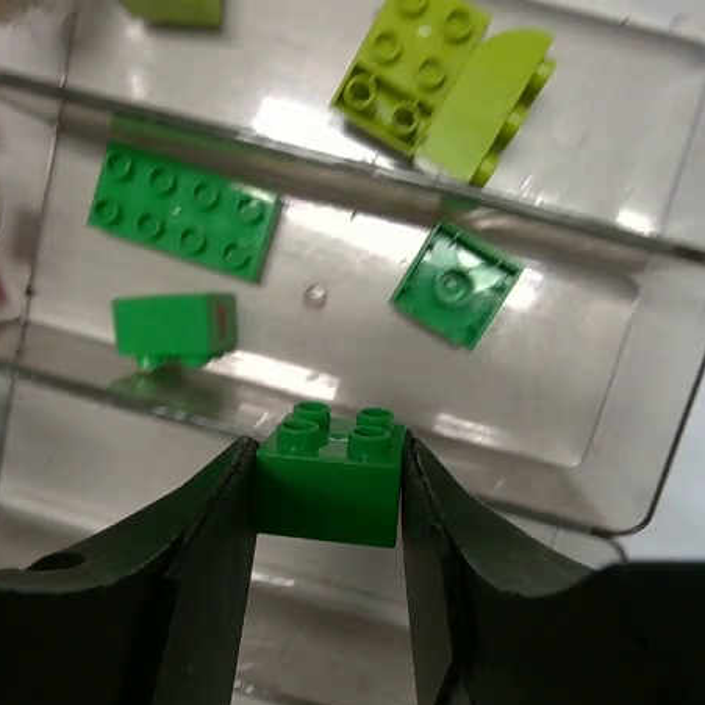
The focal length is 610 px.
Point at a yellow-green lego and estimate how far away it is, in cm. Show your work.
Location: (490, 100)
Edge pixels: (457, 81), (523, 120)
Size in the image = sqrt((523 - 457)**2 + (120 - 81)**2) = 77 px
Physical size ~ 2.3 cm
Depth = focal length * physical size / size in the image = 610 * 2.3 / 77 = 18.2 cm
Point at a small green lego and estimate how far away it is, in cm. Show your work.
Location: (455, 288)
Edge pixels: (429, 329), (482, 242)
Size in the image = sqrt((482 - 429)**2 + (329 - 242)**2) = 102 px
Physical size ~ 3.2 cm
Depth = focal length * physical size / size in the image = 610 * 3.2 / 102 = 19.1 cm
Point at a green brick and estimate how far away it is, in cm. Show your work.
Location: (191, 214)
Edge pixels: (98, 183), (270, 239)
Size in the image = sqrt((270 - 98)**2 + (239 - 183)**2) = 181 px
Physical size ~ 6.5 cm
Depth = focal length * physical size / size in the image = 610 * 6.5 / 181 = 21.9 cm
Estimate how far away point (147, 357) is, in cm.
20.1
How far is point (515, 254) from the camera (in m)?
0.217
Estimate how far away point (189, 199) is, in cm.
21.2
